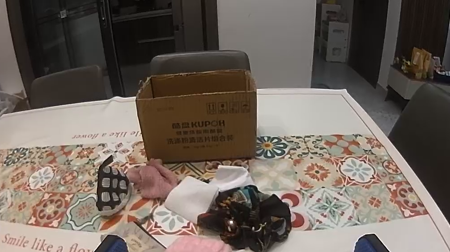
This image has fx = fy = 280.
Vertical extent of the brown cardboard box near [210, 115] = 152 millimetres
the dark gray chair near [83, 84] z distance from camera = 900 millimetres
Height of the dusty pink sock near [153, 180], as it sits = 46 millimetres
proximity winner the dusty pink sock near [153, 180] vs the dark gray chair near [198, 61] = The dusty pink sock
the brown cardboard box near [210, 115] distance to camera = 511 millimetres
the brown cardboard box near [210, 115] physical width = 225 millimetres
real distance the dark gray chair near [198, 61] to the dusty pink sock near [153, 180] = 584 millimetres
